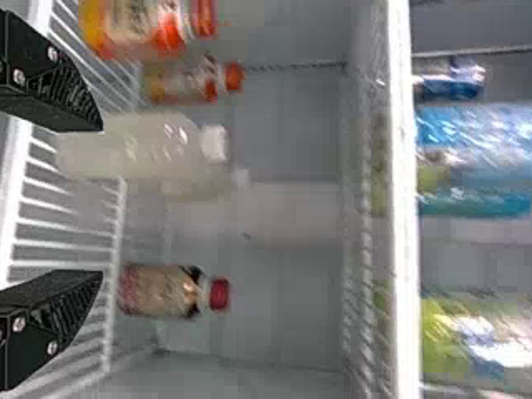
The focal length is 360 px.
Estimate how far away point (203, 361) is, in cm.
51.6
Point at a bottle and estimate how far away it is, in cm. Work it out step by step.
Pixel: (165, 291)
Edges: (118, 289), (228, 294)
Apparent size = √((228 - 118)² + (294 - 289)²) = 110 px
True size ≈ 12.8 cm
Depth = focal length × true size / apparent size = 360 × 12.8 / 110 = 41.9 cm
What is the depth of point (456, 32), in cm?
49.5
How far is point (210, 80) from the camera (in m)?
0.468
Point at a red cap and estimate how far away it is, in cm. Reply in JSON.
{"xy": [218, 303], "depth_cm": 40.5}
